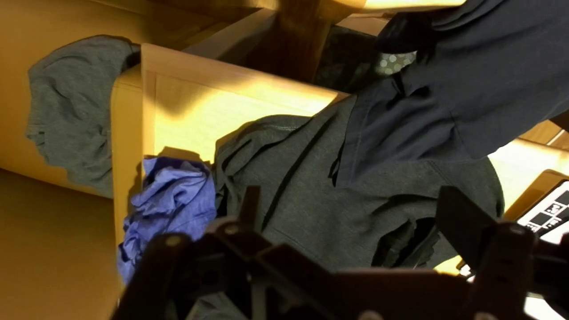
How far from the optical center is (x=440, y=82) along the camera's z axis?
298mm

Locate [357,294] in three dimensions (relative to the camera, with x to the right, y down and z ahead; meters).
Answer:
(0.017, 0.031, 0.077)

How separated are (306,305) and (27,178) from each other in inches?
47.73

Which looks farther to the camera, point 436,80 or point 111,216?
point 111,216

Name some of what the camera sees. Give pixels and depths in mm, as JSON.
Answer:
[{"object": "purple cloth", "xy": [173, 195], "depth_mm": 390}, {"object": "dark grey garment", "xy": [74, 106], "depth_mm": 665}, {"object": "navy garment", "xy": [467, 97], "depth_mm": 292}]

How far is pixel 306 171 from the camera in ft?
1.324

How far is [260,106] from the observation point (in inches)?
15.62

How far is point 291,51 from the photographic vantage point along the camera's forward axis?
1.113 m

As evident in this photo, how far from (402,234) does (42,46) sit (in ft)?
2.597

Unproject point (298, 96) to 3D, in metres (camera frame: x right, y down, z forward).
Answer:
(0.013, -0.076, 0.387)

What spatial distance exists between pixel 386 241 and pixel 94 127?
612 millimetres

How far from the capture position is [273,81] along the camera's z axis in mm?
388

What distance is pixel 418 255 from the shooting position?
0.435m

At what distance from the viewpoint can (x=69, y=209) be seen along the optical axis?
968 millimetres

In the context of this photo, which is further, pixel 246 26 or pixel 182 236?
pixel 246 26

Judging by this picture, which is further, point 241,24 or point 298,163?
point 241,24

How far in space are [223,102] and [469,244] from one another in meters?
0.325

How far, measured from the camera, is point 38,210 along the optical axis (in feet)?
3.087
